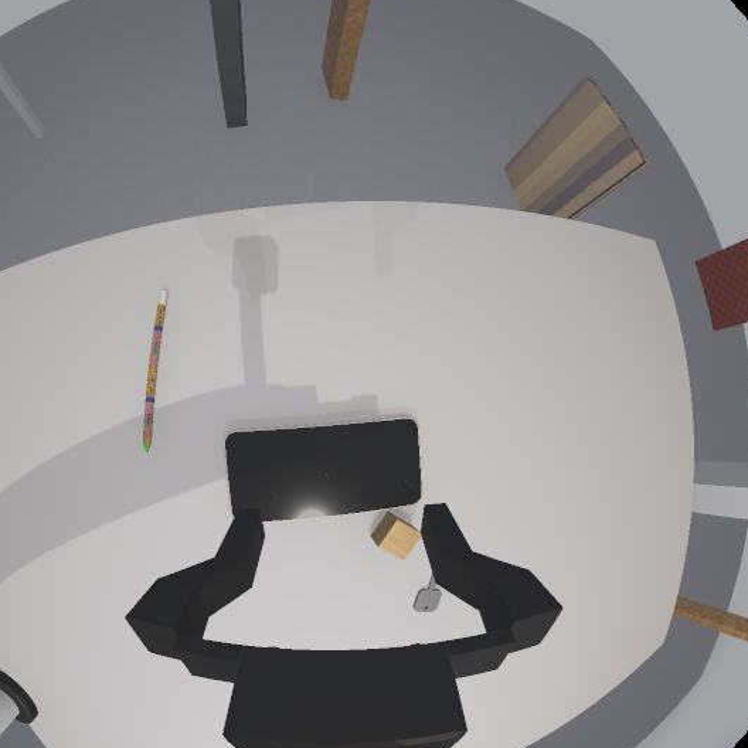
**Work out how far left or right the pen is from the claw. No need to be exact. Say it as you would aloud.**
Left by one hundred forty-four millimetres.

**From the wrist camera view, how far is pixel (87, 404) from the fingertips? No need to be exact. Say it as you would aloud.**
Two hundred thirty-five millimetres.

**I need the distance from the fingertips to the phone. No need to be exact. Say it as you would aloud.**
One hundred fourteen millimetres.

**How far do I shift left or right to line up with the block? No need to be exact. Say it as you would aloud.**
Right by forty-two millimetres.

